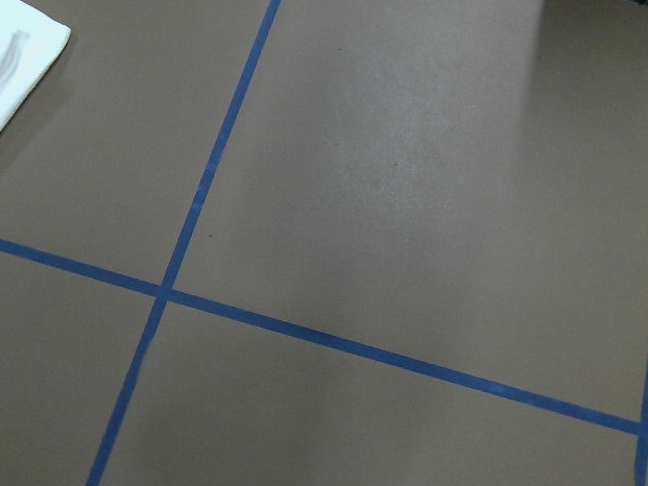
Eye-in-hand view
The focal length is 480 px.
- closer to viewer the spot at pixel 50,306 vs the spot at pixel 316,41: spot at pixel 50,306
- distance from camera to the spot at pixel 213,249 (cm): 40.8
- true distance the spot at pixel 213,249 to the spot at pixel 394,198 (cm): 16.3
